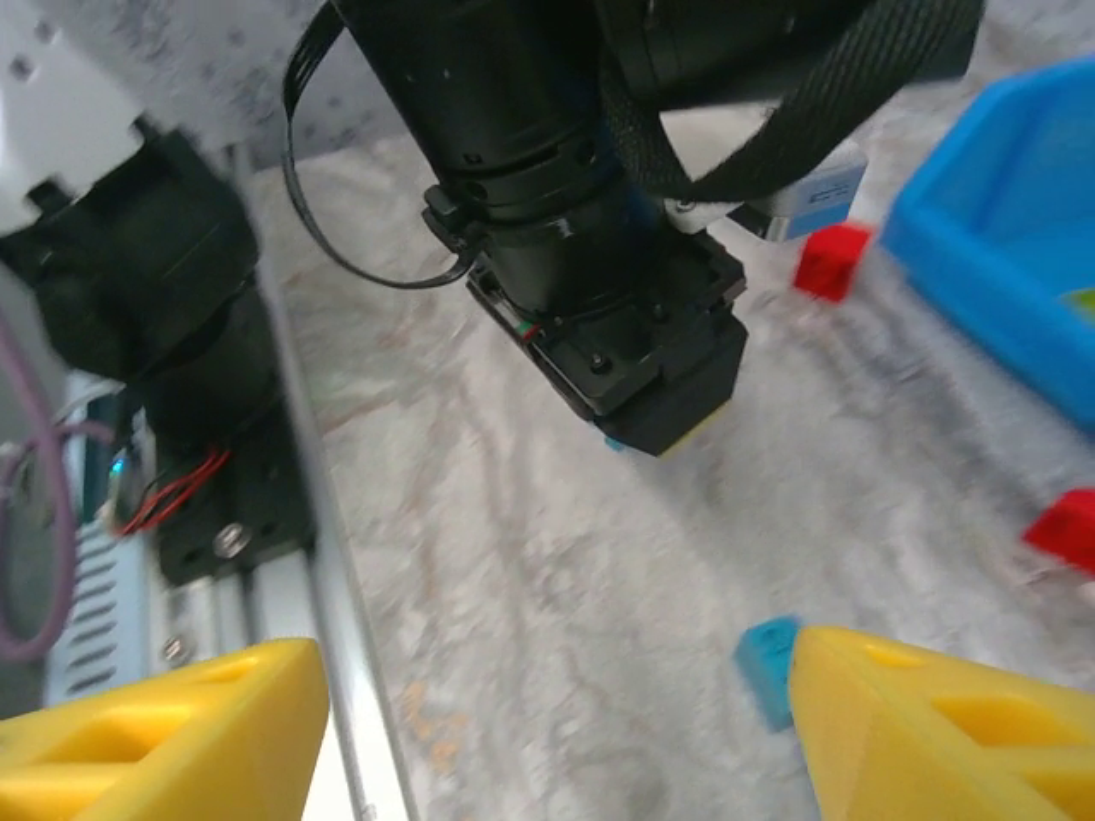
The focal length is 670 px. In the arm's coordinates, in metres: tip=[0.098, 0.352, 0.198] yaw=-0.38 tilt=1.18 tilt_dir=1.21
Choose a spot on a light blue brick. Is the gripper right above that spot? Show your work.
Light blue brick: at (765, 645)
Where the gripper would land: below the image
Error right in the image: about 0.069 m
Error up in the image: about 0.063 m
Image right, in the arm's axes = (cos(yaw), sin(yaw)) = (cos(-0.38), sin(-0.38)) = (0.929, -0.371)
Image up, in the arm's axes = (-sin(yaw), cos(yaw)) = (0.371, 0.929)
Move = error right * image right + error up * image up = 0.069 * (0.929, -0.371) + 0.063 * (0.371, 0.929) = (0.087, 0.033) m
Goal = tip + move = (0.098, 0.352) + (0.087, 0.033) = (0.185, 0.385) m
Distance to move = sqrt(0.087^2 + 0.033^2) = 0.093 m
Lined up (within 0.02 m)? 0.093 >= 0.02, so no
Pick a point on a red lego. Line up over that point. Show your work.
Red lego: at (834, 248)
Where the gripper would land: below the image
Error right in the image: about 0.156 m
Error up in the image: about 0.286 m
Image right, in the arm's axes = (cos(yaw), sin(yaw)) = (cos(-0.38), sin(-0.38)) = (0.929, -0.371)
Image up, in the arm's axes = (-sin(yaw), cos(yaw)) = (0.371, 0.929)
Move = error right * image right + error up * image up = 0.156 * (0.929, -0.371) + 0.286 * (0.371, 0.929) = (0.251, 0.208) m
Goal = tip + move = (0.098, 0.352) + (0.251, 0.208) = (0.349, 0.560) m
Distance to move = sqrt(0.251^2 + 0.208^2) = 0.326 m
Already lined up (within 0.02 m)? 0.326 >= 0.02, so no
